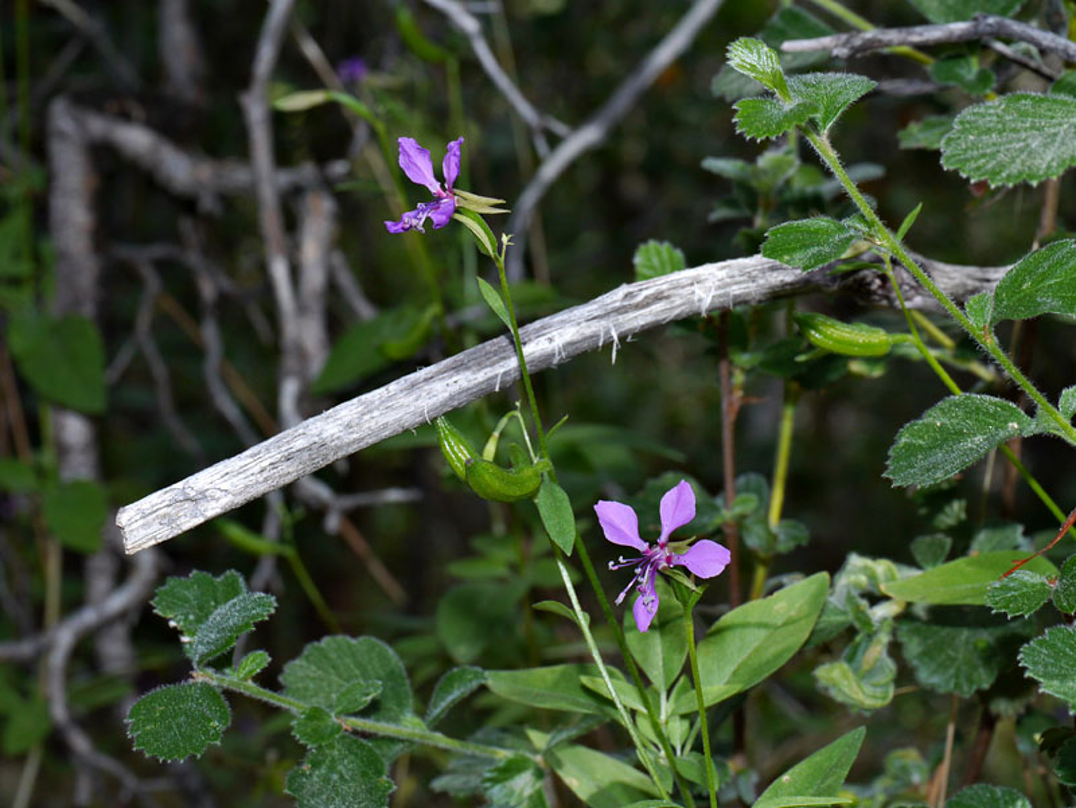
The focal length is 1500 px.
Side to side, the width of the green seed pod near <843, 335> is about 0.004m.
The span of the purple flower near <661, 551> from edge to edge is 0.019m.
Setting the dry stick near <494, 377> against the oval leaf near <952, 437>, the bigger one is the dry stick.
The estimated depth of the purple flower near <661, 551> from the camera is 0.201m.
